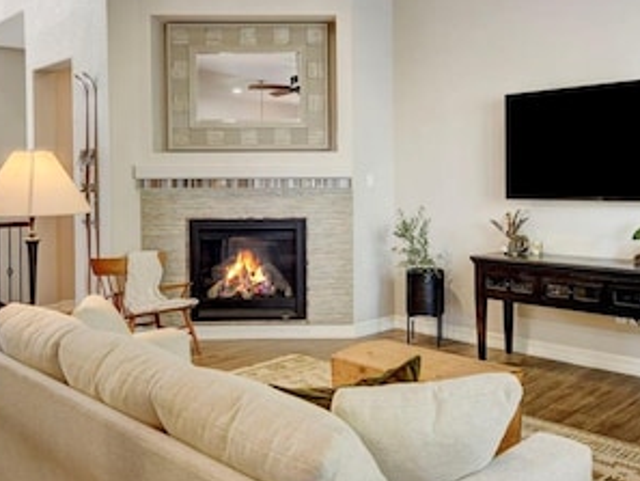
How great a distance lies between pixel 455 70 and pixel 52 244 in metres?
5.02

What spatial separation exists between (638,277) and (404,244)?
92.6 inches

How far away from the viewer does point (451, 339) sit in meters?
5.63

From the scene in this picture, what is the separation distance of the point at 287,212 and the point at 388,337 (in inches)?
53.4

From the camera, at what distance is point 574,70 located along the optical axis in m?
4.75

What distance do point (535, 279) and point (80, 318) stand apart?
3.00m

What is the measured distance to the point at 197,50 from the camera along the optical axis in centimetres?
579

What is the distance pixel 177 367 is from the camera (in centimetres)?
195

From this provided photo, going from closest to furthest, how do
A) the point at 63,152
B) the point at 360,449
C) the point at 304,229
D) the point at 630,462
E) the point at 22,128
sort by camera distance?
the point at 360,449, the point at 630,462, the point at 304,229, the point at 63,152, the point at 22,128

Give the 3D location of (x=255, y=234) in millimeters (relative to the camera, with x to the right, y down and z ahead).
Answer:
(-547, -65, 5862)

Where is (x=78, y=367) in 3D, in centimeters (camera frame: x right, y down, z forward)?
(-77, 40, 224)

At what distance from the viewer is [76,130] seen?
5987 millimetres

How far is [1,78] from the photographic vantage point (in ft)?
29.4

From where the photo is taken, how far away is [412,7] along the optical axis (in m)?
5.80

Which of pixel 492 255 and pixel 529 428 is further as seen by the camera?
pixel 492 255

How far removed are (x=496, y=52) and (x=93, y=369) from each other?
414 centimetres

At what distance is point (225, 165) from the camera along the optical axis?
5707mm

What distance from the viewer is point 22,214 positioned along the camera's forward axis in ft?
11.2

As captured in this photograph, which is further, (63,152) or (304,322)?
(63,152)

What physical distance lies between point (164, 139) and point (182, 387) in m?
4.29

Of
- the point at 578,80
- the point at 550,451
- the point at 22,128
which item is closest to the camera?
the point at 550,451

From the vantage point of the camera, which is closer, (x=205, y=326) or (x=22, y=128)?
(x=205, y=326)

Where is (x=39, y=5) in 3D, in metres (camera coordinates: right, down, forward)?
(-2.73, -2.30, 6.65)
